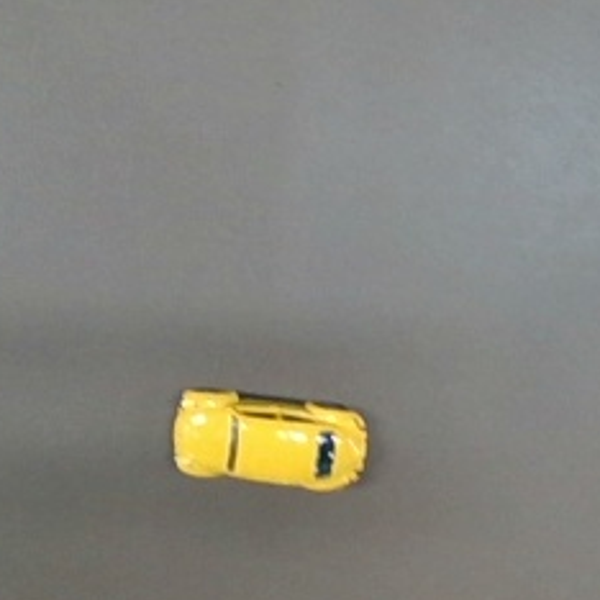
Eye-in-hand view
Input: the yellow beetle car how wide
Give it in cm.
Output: I'd estimate 4.5 cm.
